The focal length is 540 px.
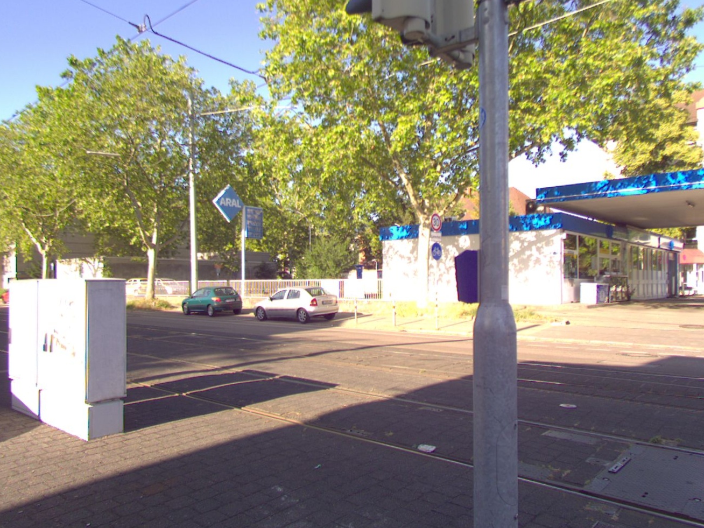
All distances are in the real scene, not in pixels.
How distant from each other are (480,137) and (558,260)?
886 inches

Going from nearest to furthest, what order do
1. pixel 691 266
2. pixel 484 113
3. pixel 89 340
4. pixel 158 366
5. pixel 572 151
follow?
pixel 484 113
pixel 89 340
pixel 158 366
pixel 572 151
pixel 691 266

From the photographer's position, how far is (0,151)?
42691 millimetres

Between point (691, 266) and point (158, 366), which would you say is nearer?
point (158, 366)

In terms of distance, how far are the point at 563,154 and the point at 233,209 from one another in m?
18.1

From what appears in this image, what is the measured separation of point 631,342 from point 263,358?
376 inches

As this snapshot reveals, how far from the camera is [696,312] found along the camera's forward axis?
66.7 ft

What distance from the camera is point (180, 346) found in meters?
11.7

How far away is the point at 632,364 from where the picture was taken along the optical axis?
9.08 meters

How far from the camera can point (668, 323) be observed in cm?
1678

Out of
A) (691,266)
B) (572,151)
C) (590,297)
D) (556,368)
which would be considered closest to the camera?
(556,368)

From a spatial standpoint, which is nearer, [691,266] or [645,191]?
[645,191]

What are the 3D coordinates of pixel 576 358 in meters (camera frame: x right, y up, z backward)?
(4.10, -1.68, -9.77)

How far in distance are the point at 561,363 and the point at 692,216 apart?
80.0 ft

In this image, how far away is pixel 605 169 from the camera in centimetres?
6088

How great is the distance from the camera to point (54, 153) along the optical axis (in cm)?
2730

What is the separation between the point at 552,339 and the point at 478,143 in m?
14.2

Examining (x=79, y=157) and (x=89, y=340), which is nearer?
(x=89, y=340)

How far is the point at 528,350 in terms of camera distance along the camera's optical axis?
11397 mm

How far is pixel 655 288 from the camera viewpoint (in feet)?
116

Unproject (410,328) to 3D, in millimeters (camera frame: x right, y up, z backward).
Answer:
(2015, -2155, -18499)

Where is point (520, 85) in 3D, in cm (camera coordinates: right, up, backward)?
(61, 63, -197)

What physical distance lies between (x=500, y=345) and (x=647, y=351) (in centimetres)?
307
